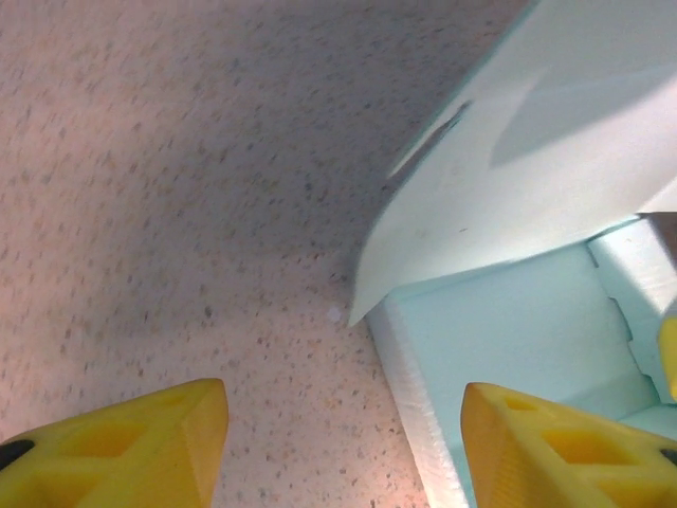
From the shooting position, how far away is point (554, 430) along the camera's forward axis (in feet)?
0.23

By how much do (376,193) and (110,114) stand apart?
0.489ft

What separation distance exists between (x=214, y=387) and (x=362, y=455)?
0.14 metres

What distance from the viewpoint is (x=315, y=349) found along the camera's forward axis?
211 millimetres

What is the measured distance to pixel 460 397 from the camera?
0.717 feet

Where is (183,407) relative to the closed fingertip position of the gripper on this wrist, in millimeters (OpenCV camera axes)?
(-30, -6, -18)

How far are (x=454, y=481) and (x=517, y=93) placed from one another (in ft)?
0.49

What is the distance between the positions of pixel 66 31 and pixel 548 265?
30.2 centimetres

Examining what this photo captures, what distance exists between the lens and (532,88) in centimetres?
9.4

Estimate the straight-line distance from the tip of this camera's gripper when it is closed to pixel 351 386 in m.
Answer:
0.12

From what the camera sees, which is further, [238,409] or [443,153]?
[238,409]

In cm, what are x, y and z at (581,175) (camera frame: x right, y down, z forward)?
(8.7, -2.8, 14.6)

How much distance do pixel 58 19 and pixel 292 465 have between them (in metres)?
0.27

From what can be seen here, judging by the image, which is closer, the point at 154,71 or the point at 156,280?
the point at 156,280

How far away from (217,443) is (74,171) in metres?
0.18

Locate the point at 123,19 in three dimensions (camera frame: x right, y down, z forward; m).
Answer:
(-0.121, -0.131, 0.229)

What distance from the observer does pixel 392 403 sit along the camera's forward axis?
212mm

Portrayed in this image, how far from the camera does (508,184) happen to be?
0.13 meters

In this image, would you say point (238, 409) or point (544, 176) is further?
point (238, 409)

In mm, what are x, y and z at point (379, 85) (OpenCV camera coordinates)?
(25, -102, 249)

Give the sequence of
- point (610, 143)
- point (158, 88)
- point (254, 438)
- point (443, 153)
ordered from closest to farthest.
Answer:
point (443, 153), point (610, 143), point (254, 438), point (158, 88)

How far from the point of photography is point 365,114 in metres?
0.24

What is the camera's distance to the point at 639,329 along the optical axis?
23.2cm

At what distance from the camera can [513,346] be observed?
0.752 ft

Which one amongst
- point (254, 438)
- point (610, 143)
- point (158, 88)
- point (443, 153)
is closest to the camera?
point (443, 153)

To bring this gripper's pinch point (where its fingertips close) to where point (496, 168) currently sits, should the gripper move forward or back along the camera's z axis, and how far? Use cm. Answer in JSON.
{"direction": "forward", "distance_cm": 2.6}

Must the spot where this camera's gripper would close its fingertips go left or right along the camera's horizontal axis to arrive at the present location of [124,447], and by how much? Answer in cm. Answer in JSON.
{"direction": "left", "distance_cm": 3.9}
